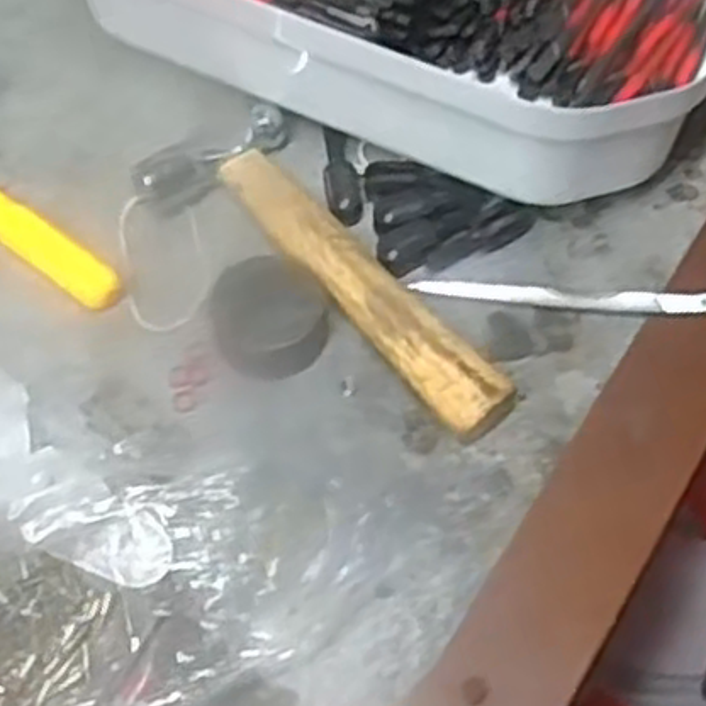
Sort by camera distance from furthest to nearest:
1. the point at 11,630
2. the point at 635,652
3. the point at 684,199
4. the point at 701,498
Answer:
the point at 701,498 > the point at 635,652 > the point at 684,199 > the point at 11,630

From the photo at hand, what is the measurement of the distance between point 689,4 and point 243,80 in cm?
19.3

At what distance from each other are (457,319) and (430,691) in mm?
131

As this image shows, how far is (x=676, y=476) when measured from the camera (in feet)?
1.221

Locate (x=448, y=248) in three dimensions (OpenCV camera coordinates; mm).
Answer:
(35, -38, 413)

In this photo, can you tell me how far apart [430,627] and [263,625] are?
5.0cm

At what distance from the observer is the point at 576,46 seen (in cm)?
45.0

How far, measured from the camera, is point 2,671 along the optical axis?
0.331 metres

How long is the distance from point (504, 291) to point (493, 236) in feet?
0.072

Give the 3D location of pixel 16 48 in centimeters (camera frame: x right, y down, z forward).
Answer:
(-13.9, -12.6, 46.5)

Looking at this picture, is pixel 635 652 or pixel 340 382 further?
pixel 635 652

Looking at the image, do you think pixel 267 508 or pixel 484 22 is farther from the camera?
pixel 484 22

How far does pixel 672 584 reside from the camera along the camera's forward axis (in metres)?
0.938

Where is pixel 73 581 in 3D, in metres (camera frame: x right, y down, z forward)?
(-0.083, 0.068, 0.346)

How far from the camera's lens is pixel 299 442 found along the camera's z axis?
371 mm

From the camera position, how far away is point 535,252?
0.415m

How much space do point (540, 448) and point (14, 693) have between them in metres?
0.176

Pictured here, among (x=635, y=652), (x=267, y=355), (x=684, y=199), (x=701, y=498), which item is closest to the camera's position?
(x=267, y=355)

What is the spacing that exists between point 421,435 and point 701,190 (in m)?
0.153

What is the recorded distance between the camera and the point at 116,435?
37.8 cm

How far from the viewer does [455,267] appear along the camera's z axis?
0.412m

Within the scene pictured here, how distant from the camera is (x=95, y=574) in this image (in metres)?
0.347

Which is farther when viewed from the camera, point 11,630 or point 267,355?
point 267,355
